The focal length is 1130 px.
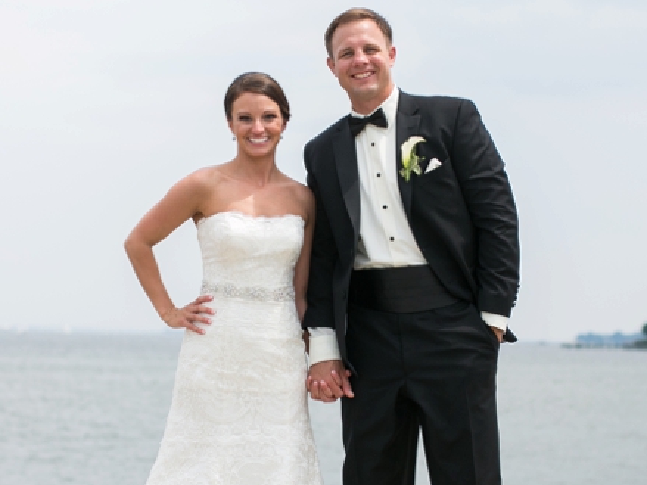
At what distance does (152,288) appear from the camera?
469cm

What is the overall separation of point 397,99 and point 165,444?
1672 millimetres

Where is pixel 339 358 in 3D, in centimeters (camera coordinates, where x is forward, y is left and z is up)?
(434, -6, -45)

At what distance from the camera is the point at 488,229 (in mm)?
4233

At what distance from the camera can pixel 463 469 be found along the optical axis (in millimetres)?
4206

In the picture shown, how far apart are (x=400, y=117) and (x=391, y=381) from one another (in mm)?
1022

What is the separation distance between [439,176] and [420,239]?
253mm

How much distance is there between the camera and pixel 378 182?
14.3 feet

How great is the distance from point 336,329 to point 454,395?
51cm

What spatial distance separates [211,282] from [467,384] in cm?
112

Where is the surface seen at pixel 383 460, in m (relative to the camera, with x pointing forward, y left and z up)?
(4.32, -0.23, -0.84)

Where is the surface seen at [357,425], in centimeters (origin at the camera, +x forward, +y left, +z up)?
(432, -13, -70)

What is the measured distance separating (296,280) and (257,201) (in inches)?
14.2

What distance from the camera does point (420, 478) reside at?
70.7 feet

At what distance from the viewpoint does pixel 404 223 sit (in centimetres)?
430

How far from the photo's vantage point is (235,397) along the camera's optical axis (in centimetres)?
446

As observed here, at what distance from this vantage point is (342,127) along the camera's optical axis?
4.47 meters

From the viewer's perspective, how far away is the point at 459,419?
417cm
